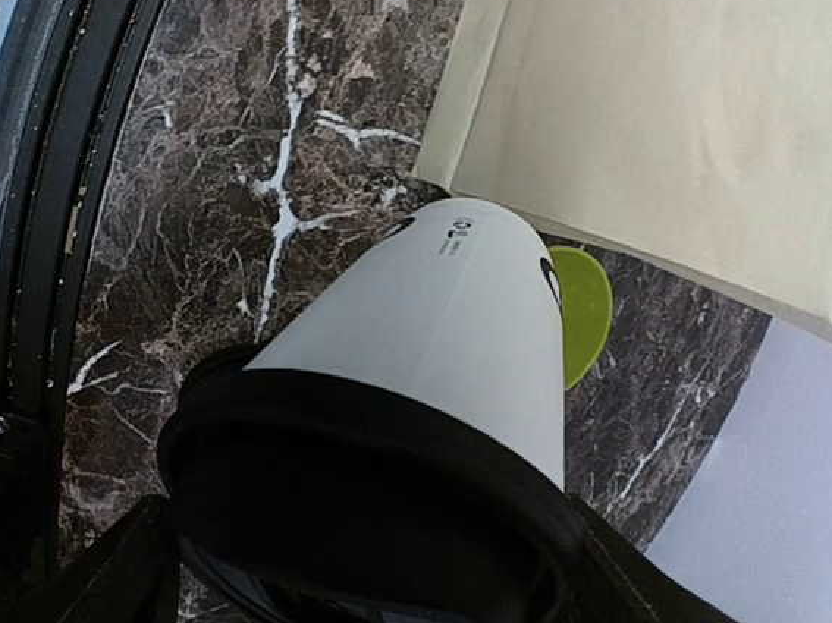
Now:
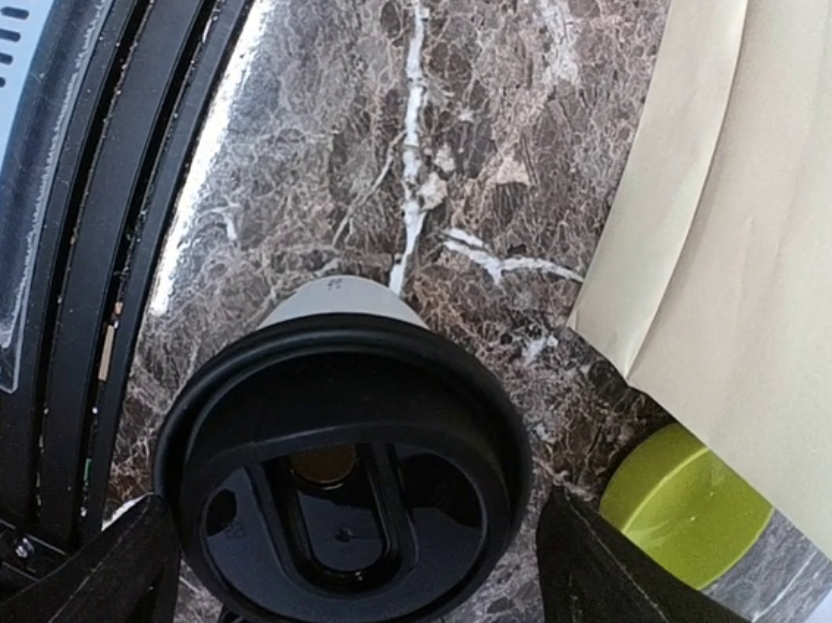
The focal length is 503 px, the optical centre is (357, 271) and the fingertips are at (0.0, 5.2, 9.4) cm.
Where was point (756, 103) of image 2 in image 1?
[524, 8]
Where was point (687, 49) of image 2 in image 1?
out of view
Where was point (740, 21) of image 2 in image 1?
out of view
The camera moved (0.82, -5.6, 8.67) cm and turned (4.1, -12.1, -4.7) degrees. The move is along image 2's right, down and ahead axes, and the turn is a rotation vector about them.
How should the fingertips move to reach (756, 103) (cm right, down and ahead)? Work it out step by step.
In image 1: (524, 8)
Lens distortion: too large to triangulate
Estimated depth ≈ 11.9 cm
Right of the camera ≈ 12.7 cm
Down from the camera ≈ -5.4 cm
Offset = (right, down, depth) − fingertips = (12.7, -5.4, 11.9) − (0.0, 5.2, 9.4) = (12.7, -10.6, 2.5) cm
Would closing now pinch that exact spot? no
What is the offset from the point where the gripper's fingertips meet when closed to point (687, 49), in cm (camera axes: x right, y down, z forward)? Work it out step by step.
In image 1: out of view, so can't triangulate
Estimated depth ≈ 16.5 cm
Right of the camera ≈ 13.8 cm
Down from the camera ≈ -9.3 cm
Offset = (right, down, depth) − fingertips = (13.8, -9.3, 16.5) − (0.0, 5.2, 9.4) = (13.8, -14.5, 7.1) cm
Would closing now pinch that exact spot? no
